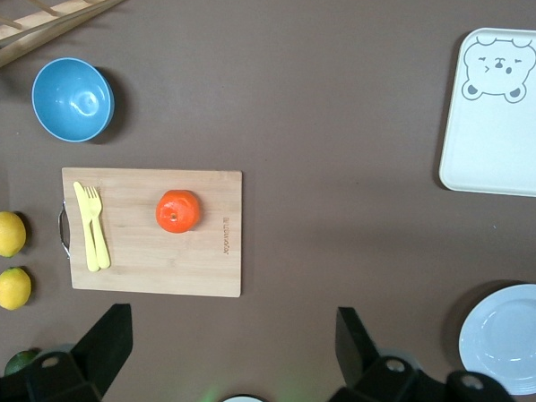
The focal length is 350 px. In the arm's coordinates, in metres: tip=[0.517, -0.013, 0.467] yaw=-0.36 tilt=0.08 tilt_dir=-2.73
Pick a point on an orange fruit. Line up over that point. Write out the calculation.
Orange fruit: pixel (178, 206)
Where the gripper would land: (266, 191)
Error right in the picture ≈ -0.141 m
Error up in the picture ≈ -0.014 m
Picture right, in the arm's axes = (cos(yaw), sin(yaw)) = (cos(-0.36), sin(-0.36)) = (0.936, -0.352)
Picture up, in the arm's axes = (-sin(yaw), cos(yaw)) = (0.352, 0.936)
Move = error right × picture right + error up × picture up = -0.141 × (0.936, -0.352) + (-0.014) × (0.352, 0.936) = (-0.137, 0.037) m
Goal = tip + move = (0.517, -0.013) + (-0.137, 0.037) = (0.380, 0.024) m
Length of the move = √((-0.137)² + 0.037²) = 0.142 m
Lined up to begin with (within 0.02 m)? 0.142 ≥ 0.02, so no
